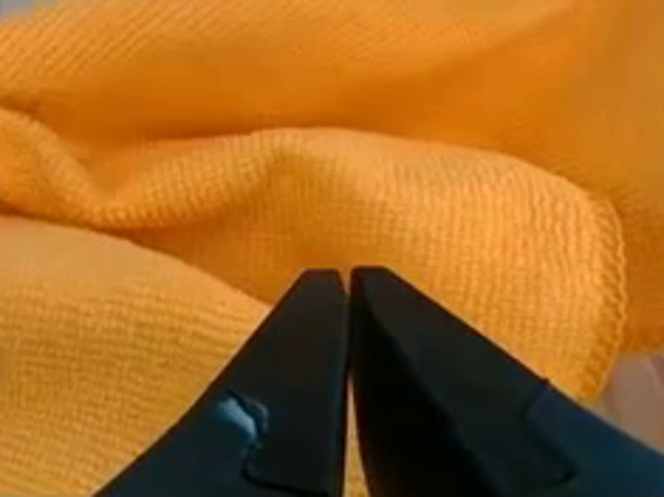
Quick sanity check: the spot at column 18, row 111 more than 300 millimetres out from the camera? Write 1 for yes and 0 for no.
0
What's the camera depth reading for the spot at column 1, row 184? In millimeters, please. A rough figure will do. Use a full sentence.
The distance between the lens and the spot at column 1, row 184 is 167 millimetres.
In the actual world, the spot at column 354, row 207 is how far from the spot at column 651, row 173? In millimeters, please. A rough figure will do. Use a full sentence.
The Euclidean distance from the spot at column 354, row 207 to the spot at column 651, row 173 measures 61 millimetres.
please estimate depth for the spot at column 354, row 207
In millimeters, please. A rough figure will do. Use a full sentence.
In camera coordinates, the spot at column 354, row 207 has a depth of 169 millimetres.
